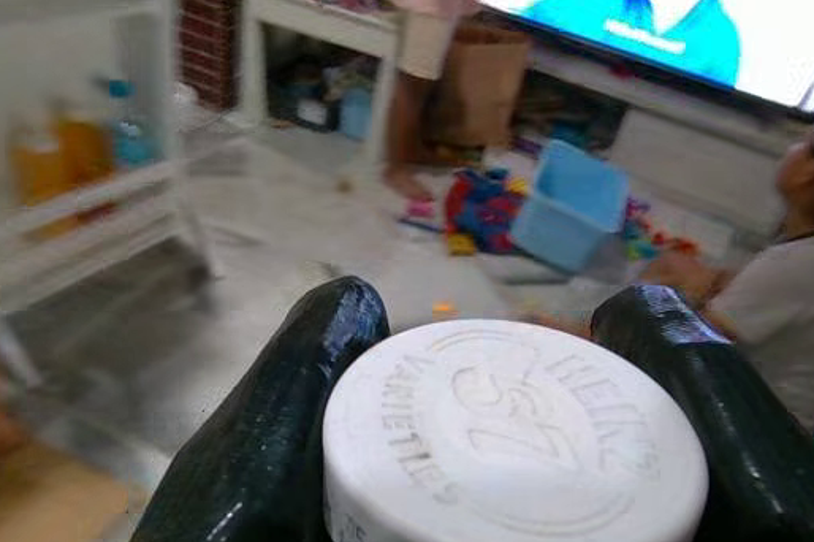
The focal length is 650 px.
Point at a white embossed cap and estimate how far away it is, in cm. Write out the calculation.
Pixel: (518, 476)
Endpoints: (327, 492), (705, 492)
Size in the image = 705 - 327 = 378 px
Actual size ≈ 3.4 cm
Depth = focal length · actual size / size in the image = 650 · 3.4 / 378 = 5.8 cm
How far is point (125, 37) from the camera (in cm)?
83.8
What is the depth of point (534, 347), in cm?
7.2
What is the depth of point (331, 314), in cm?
8.2
